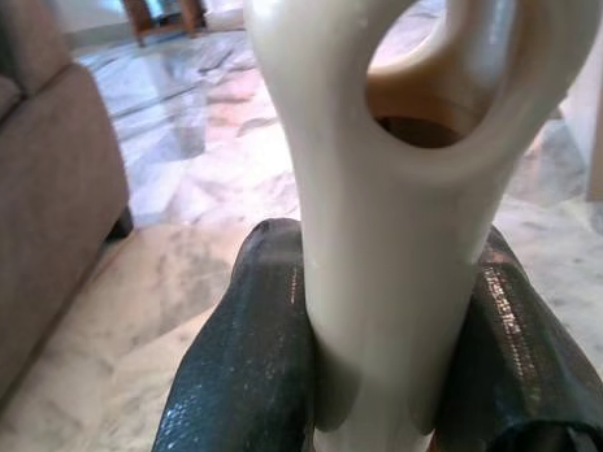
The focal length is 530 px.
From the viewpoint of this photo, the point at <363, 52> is 0.067 m away.
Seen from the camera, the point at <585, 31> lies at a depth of 0.068 m.
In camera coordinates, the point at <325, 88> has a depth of 0.070 m.
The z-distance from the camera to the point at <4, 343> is 0.951 m.
